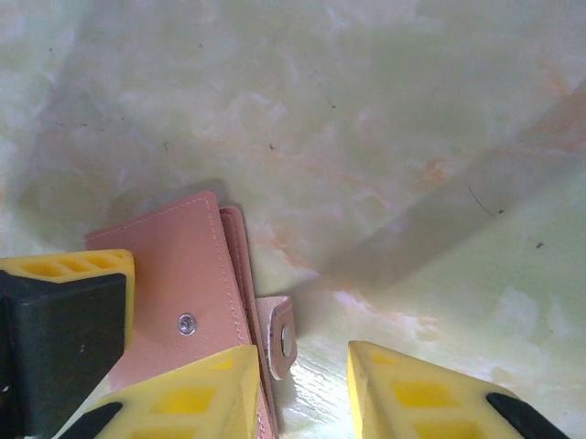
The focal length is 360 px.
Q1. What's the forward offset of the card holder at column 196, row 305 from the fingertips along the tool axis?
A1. ~56mm

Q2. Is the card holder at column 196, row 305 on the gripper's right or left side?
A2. Left

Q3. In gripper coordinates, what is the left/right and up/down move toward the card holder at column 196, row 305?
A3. 45mm to the left / 27mm down

